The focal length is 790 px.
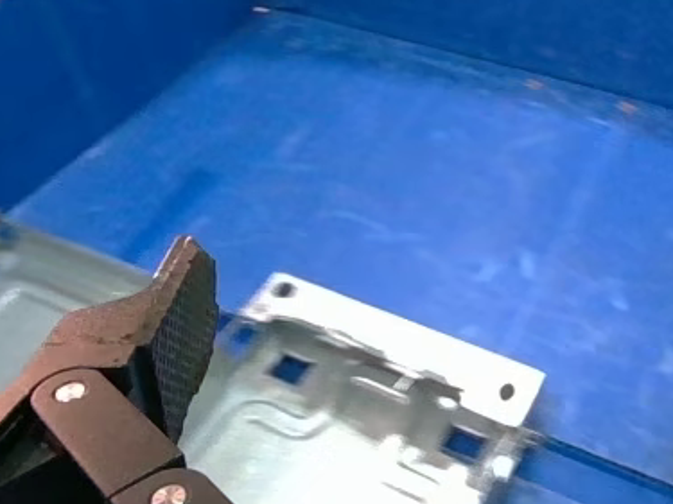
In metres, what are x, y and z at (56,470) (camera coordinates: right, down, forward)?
(-0.034, 0.027, 0.102)

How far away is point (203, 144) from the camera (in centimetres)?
41.5

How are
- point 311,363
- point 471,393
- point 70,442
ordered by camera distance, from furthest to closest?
point 311,363
point 471,393
point 70,442

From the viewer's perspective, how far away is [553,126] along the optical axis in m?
0.405

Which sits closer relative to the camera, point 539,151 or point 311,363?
point 311,363

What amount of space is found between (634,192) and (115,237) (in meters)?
0.245

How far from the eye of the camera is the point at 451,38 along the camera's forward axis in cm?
45.6

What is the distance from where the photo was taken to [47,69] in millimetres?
384

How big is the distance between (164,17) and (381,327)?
24.8 centimetres

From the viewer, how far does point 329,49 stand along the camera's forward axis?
18.66 inches

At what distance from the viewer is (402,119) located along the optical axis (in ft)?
1.372

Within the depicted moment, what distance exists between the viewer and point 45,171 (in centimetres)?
40.0

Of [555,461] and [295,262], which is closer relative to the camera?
[555,461]

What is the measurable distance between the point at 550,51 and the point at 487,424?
0.246 m

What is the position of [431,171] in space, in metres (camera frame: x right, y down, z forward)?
(0.048, -0.040, 0.387)

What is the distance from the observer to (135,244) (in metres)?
0.365

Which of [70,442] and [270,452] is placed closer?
[70,442]

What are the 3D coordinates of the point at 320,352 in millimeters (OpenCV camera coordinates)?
(-5, 38, 306)

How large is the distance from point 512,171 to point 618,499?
175mm

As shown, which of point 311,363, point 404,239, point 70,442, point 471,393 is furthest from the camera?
point 404,239

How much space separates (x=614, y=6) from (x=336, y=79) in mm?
159

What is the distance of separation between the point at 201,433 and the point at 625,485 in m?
0.149

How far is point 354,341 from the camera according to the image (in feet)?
0.937
